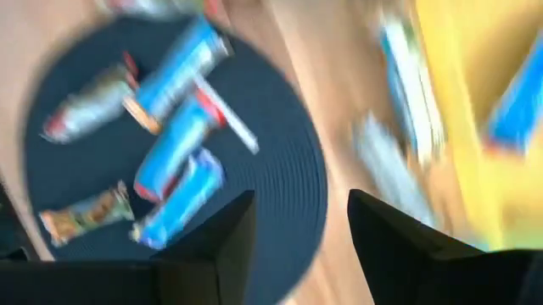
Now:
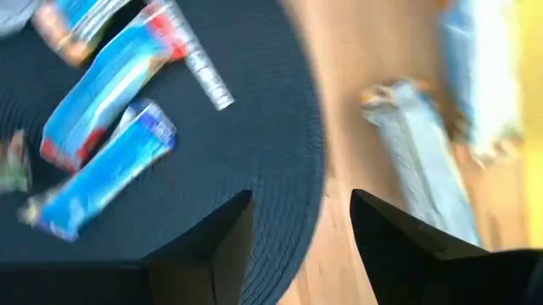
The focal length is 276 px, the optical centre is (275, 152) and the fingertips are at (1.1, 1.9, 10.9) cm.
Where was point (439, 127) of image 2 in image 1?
[394, 146]
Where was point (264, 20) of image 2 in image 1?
[272, 86]
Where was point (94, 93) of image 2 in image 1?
[168, 151]
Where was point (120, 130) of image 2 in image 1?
[187, 173]
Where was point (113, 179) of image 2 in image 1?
[186, 205]
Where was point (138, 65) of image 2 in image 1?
[195, 129]
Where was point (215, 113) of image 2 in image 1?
[250, 155]
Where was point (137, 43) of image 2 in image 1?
[192, 116]
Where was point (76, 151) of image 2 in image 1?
[160, 189]
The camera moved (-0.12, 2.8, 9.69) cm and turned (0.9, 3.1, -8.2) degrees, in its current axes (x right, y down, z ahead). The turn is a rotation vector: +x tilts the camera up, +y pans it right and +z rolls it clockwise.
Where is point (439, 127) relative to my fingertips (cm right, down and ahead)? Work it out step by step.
Same point in image 1: (394, 146)
Lens distortion: small
Without the rotation = (394, 146) rotated by (-0.9, -3.1, 8.2) degrees = (376, 166)
Shift in x = 376 − 439 = -63 px
Pixels from centre = 376 − 275 = 101 px
Depth = (focal length × move right − pixels from centre × move ahead) ÷ shift = (276 × (-0.12) − 101 × 9.69) ÷ (-63) = (-33.12 − 978.69) ÷ (-63) = -1011.81 ÷ (-63) = 16.1 cm
Right of the camera = (x − centre x) × depth ÷ focal length = (439 − 275) × 16.1 ÷ 276 = 9.6 cm
Down from the camera = (y − centre y) × depth ÷ focal length = (127 − 152) × 16.1 ÷ 276 = -1.5 cm
Offset = (right, down, depth) − fingertips = (9.6, -1.5, 16.1) − (1.1, 1.9, 10.9) = (8.5, -3.4, 5.2) cm
Between the fingers? no
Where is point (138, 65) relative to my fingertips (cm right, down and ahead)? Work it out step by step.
Same point in image 1: (195, 129)
Lens distortion: small
Without the rotation = (195, 129) rotated by (-0.9, -3.1, 8.2) degrees = (183, 121)
Shift in y = 121 − 65 = 56 px
Pixels from centre = 121 − 152 = -31 px
Depth = (focal length × move down − pixels from centre × move ahead) ÷ shift = (276 × 2.8 − (-31) × 9.69) ÷ 56 = (772.8 − (-300.39)) ÷ 56 = 1073.19 ÷ 56 = 19.2 cm
Right of the camera = (x − centre x) × depth ÷ focal length = (138 − 275) × 19.2 ÷ 276 = -9.5 cm
Down from the camera = (y − centre y) × depth ÷ focal length = (65 − 152) × 19.2 ÷ 276 = -6.1 cm
Offset = (right, down, depth) − fingertips = (-9.5, -6.1, 19.2) − (1.1, 1.9, 10.9) = (-10.6, -8.0, 8.3) cm
Between the fingers? no
